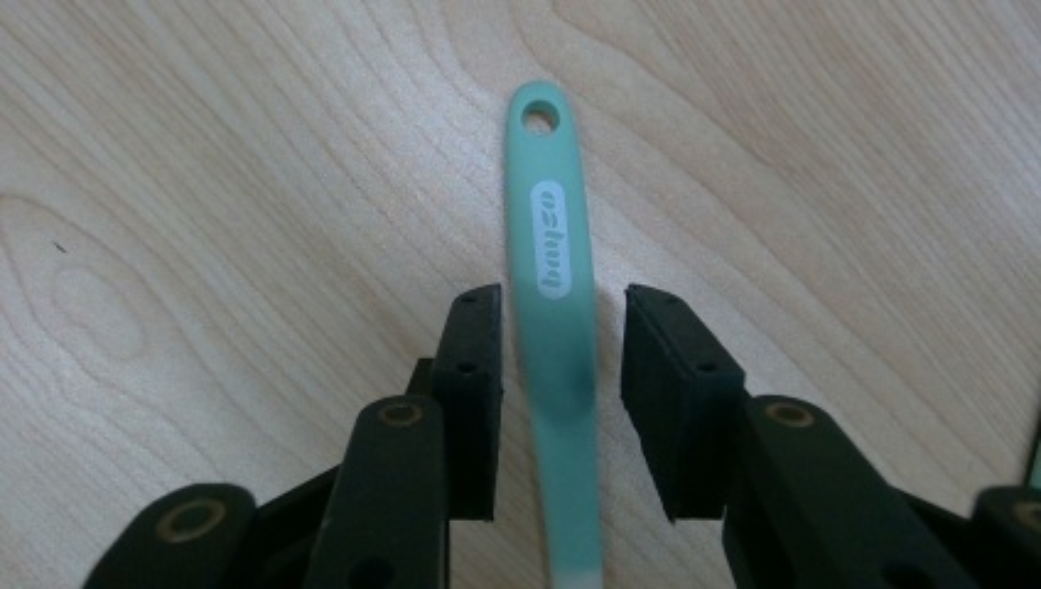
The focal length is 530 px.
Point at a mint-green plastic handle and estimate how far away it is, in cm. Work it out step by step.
Position in the image: (548, 219)
Endpoints: (522, 336), (595, 331)
Size in pixels = sqrt((595 - 522)**2 + (336 - 331)**2) = 73 px
Physical size ~ 1.5 cm
Depth = focal length * physical size / size in pixels = 530 * 1.5 / 73 = 10.9 cm
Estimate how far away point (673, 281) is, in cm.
12.1
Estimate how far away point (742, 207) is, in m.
0.122
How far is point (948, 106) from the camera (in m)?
0.125
